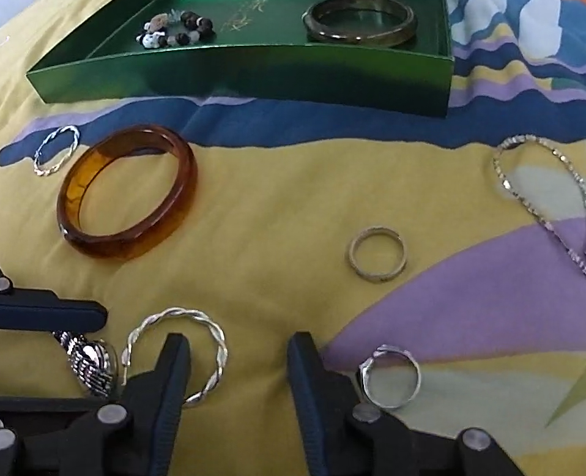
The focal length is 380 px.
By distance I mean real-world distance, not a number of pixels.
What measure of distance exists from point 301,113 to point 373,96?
0.037 metres

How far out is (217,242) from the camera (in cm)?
14.3

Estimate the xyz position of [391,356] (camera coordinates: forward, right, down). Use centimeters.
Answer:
(10.5, 3.0, 3.5)

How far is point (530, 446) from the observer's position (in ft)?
0.257

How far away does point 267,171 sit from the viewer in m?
0.161

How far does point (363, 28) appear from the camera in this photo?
8.65 inches

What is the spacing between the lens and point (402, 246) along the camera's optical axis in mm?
127

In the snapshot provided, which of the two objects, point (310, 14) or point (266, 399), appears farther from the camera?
point (310, 14)

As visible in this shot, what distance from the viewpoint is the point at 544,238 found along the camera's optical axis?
115 mm

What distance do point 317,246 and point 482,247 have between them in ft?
0.196

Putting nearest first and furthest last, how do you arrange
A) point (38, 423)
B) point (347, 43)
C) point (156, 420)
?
1. point (156, 420)
2. point (38, 423)
3. point (347, 43)

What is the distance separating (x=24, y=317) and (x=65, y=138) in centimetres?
14.0

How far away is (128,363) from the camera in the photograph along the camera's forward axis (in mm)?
119

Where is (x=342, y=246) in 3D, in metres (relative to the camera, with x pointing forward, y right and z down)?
(0.133, 0.018, 0.003)

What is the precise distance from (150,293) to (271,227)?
5.3 cm

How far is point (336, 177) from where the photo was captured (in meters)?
0.152

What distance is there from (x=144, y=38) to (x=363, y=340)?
0.879ft

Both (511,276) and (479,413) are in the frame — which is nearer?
(479,413)

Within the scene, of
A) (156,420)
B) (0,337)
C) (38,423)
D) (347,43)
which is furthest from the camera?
(347,43)

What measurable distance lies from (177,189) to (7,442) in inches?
4.78

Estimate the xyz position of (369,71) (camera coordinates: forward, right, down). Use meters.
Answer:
(0.160, 0.037, -0.077)

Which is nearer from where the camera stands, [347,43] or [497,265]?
[497,265]

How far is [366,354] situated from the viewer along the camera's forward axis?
0.107 meters
